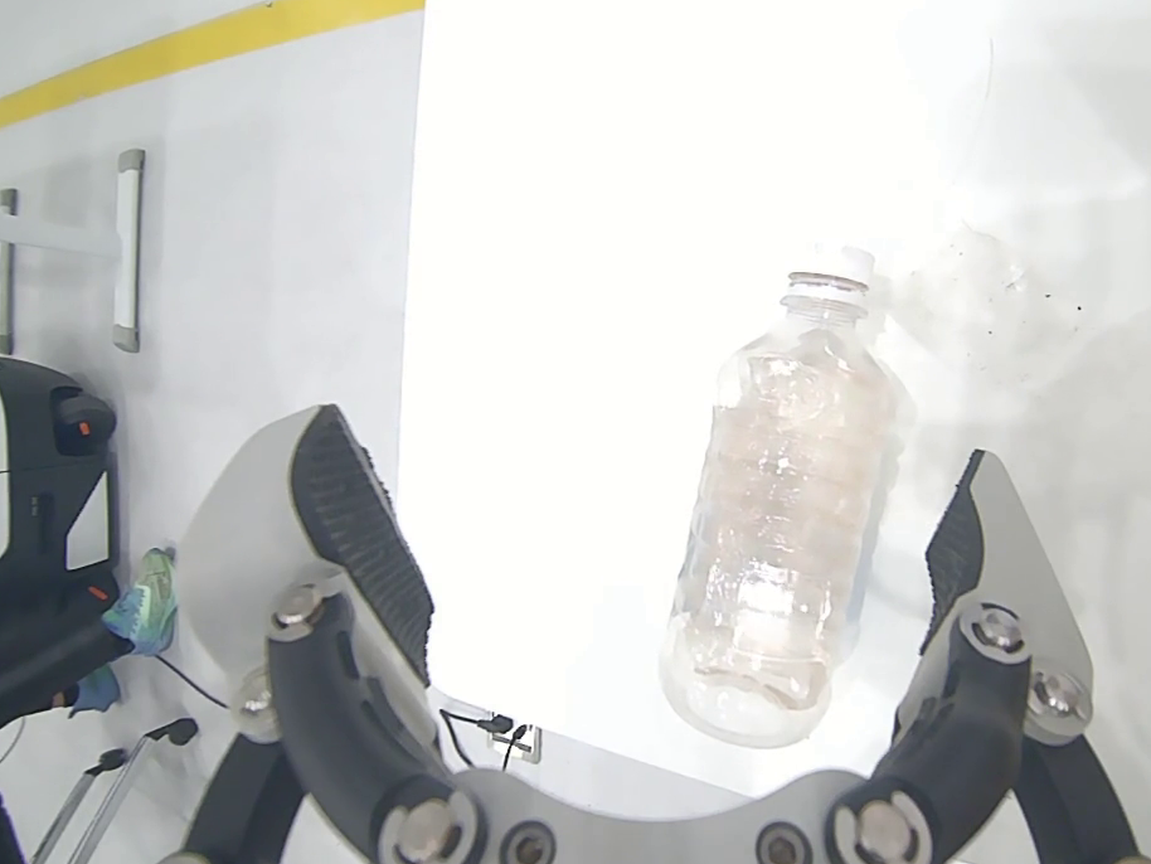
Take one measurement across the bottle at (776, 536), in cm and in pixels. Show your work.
Physical size ≈ 18.0 cm
Edges: (734, 742), (836, 252)
Size in the image = sqrt((836 - 734)^2 + (742 - 252)^2) = 501 px
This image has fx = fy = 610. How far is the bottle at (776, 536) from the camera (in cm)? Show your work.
Depth = focal length * physical size / size in the image = 610 * 18.0 / 501 = 21.9 cm
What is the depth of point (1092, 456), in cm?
22.1
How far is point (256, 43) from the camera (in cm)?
122.0
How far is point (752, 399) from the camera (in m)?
0.22
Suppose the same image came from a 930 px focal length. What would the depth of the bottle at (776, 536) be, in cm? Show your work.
Depth = focal length * physical size / size in the image = 930 * 18.0 / 501 = 33.4 cm
